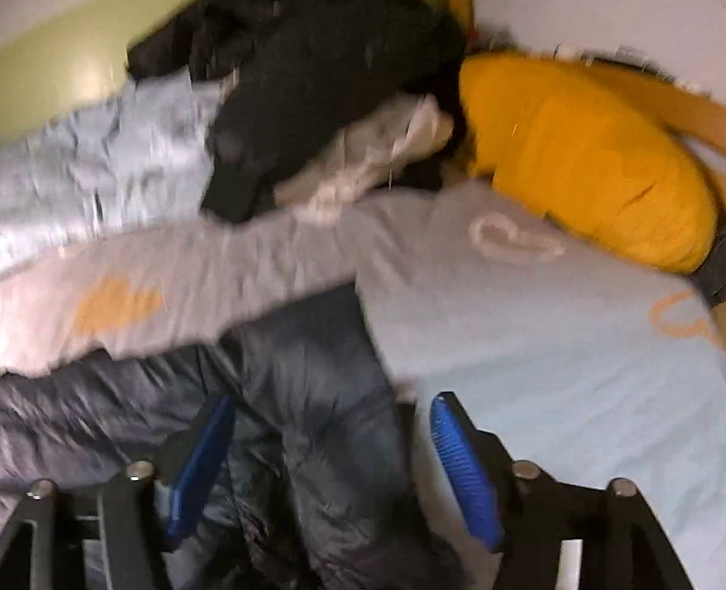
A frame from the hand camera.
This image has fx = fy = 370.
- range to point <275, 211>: 53.7 cm
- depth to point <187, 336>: 32.2 cm
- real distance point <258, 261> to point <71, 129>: 73.4 cm
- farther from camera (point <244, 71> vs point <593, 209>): point <244, 71>
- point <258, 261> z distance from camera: 43.1 cm
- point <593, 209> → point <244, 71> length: 54.4 cm
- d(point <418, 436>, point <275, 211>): 41.8 cm
